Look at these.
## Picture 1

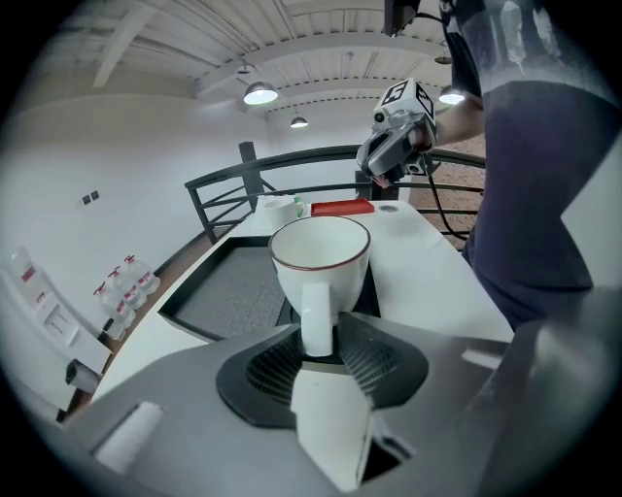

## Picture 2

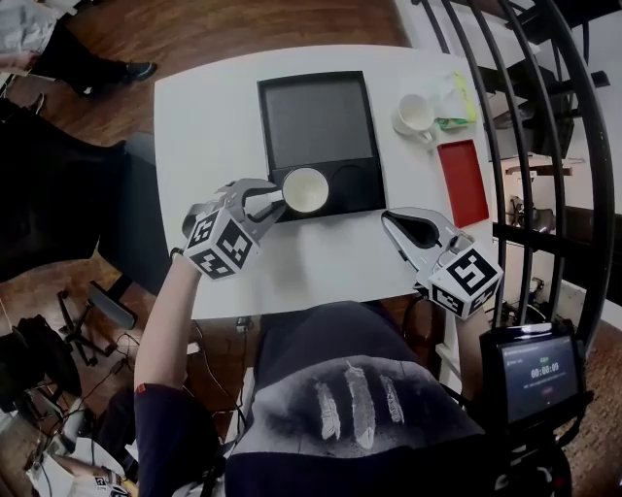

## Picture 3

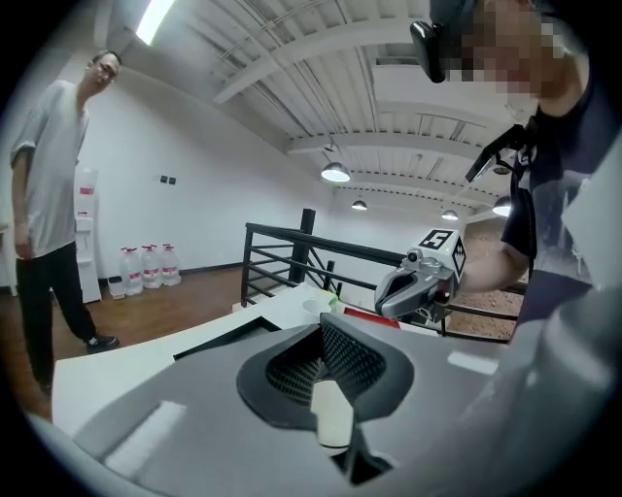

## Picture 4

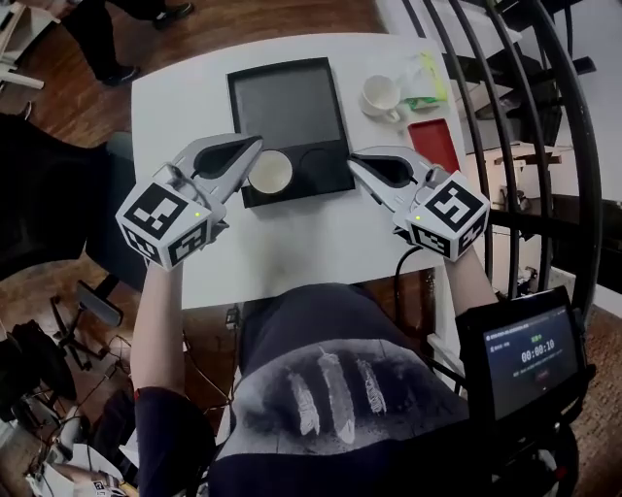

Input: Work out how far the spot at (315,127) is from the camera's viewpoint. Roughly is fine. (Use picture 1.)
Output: 403 cm
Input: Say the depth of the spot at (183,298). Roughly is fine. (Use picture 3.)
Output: 145 cm
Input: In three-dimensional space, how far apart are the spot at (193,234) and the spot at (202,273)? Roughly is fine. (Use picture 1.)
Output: 283 cm
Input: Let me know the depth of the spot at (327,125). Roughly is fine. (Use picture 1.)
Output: 394 cm
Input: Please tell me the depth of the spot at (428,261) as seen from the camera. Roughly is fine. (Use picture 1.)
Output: 23 cm
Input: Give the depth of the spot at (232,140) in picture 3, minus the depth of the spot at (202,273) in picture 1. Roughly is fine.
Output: 182 cm
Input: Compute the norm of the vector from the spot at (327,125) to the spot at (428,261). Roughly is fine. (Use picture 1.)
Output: 539 cm
